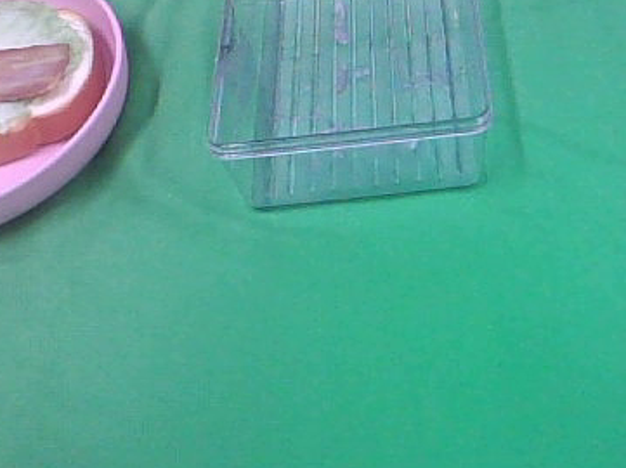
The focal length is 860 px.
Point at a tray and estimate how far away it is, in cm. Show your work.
Position in the image: (354, 85)
Edge pixels: (215, 65), (488, 65)
Apparent span = 488 − 215 = 273 px
Real span ≈ 13.9 cm
Depth = focal length × real span / apparent span = 860 × 13.9 / 273 = 43.8 cm
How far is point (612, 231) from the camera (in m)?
0.406
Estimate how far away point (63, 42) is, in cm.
47.7
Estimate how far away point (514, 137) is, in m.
0.446
